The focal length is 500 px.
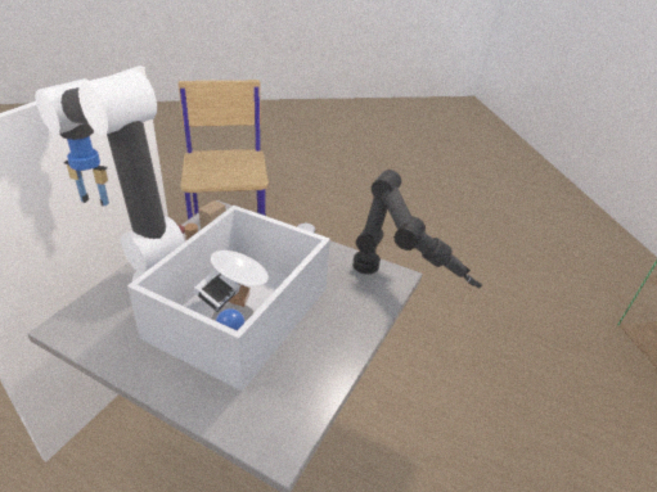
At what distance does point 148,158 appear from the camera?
1110 mm

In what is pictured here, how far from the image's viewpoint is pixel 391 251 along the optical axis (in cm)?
289.4

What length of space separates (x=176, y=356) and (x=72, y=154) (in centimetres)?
60.6

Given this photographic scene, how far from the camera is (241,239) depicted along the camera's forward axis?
140.2 centimetres

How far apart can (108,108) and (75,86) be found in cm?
29.5

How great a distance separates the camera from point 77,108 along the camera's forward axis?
109.9 centimetres

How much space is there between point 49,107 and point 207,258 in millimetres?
524

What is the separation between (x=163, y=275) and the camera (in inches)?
45.49

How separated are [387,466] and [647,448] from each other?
1.020 metres

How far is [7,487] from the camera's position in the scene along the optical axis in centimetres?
162.9

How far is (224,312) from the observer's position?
110.3 centimetres

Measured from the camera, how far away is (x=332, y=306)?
4.301 ft

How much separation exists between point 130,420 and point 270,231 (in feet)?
3.593

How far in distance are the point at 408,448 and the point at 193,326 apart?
1194mm

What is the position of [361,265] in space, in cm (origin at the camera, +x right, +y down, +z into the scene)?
(9.3, 5.6, 141.0)

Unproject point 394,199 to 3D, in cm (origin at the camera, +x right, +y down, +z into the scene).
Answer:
(16.0, -11.3, 124.0)

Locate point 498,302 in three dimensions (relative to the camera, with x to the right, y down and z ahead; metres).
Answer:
(0.867, 0.293, 2.595)

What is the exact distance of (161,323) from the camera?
3.555 feet
